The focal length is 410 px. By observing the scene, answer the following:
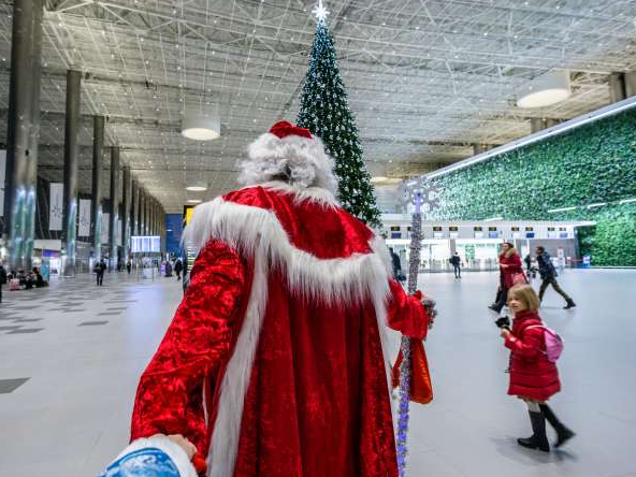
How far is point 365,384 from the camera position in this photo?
1.23m

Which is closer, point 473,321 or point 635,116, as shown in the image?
point 473,321

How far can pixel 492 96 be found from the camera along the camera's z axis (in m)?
25.9

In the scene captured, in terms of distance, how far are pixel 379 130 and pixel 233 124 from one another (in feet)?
36.2

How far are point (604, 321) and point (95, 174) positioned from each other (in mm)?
27620

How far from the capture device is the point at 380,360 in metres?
1.26

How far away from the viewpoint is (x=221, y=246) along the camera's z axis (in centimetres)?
100

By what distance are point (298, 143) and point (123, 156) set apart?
1646 inches

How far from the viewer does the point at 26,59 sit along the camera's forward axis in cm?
1422

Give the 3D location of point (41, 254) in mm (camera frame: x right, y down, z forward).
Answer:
(-20572, 1157, 29105)

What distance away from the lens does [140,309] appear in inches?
365

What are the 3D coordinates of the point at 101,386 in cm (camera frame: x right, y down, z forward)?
(-198, 135, 365)

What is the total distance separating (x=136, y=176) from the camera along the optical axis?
154 feet

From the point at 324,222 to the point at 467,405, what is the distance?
2.72 m

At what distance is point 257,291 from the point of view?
106 centimetres

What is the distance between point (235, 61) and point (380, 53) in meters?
7.26

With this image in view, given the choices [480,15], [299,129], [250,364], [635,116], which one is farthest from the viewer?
[635,116]

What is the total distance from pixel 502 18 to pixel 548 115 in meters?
14.2

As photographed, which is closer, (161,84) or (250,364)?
(250,364)

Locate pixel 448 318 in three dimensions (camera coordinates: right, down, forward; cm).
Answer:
(233, 144, 770)

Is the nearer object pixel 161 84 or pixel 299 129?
pixel 299 129

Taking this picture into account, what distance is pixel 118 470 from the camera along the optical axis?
20.9 inches

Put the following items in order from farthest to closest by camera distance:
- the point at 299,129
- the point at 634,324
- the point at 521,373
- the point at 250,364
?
the point at 634,324
the point at 521,373
the point at 299,129
the point at 250,364
